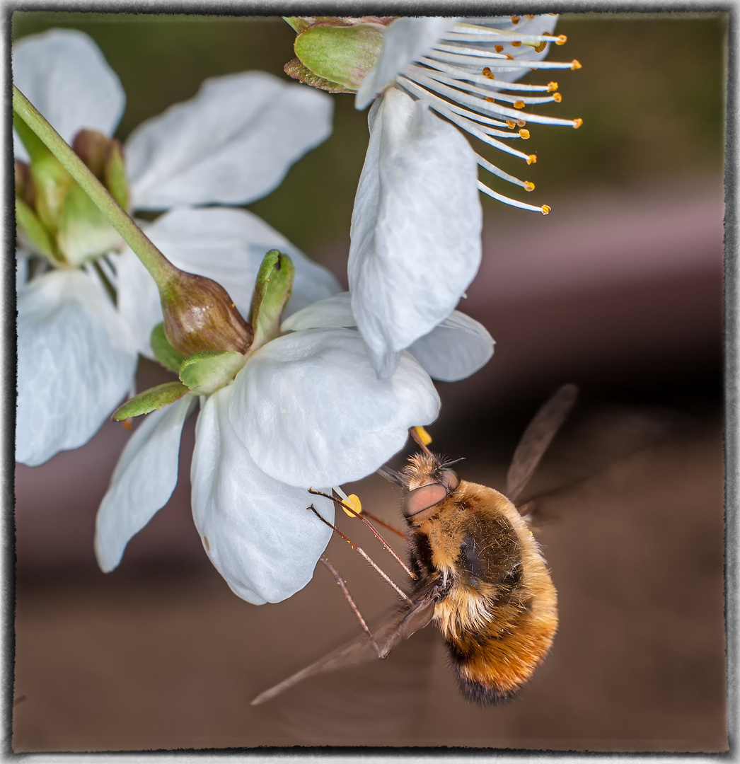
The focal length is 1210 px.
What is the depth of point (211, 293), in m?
0.051
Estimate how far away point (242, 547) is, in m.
0.048
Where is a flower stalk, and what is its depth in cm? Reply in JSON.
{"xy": [175, 286], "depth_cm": 5.1}
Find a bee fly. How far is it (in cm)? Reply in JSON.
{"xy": [470, 571], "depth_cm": 5.3}
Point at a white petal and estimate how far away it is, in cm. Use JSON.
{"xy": [412, 226], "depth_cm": 4.3}
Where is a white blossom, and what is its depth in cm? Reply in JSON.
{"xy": [159, 177], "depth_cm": 6.5}
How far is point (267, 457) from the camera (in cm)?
4.8
